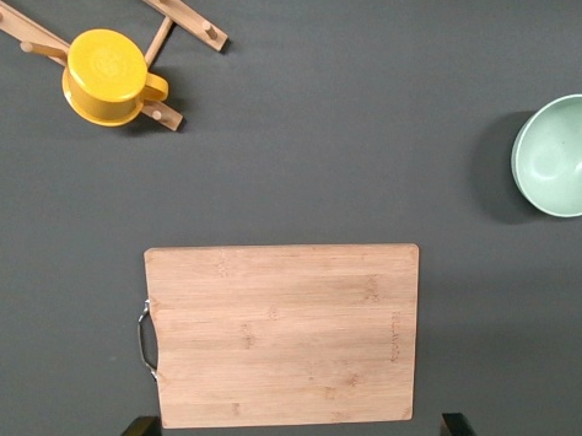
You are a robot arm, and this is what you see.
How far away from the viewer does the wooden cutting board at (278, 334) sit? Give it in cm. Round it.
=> 60
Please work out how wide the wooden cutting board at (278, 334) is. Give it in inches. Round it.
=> 13
